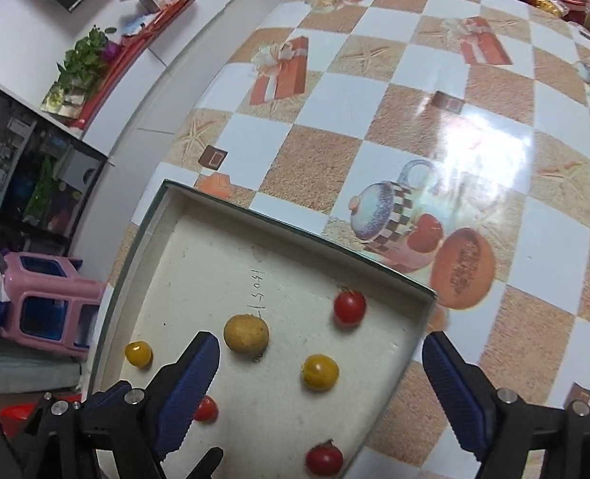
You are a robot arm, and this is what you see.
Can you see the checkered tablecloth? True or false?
True.
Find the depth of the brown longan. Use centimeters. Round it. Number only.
16
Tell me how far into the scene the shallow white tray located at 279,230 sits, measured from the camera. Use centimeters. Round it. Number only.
18
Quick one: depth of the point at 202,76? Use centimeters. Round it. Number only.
121
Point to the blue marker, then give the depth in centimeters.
No blue marker in view.
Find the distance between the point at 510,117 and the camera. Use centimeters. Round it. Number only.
17
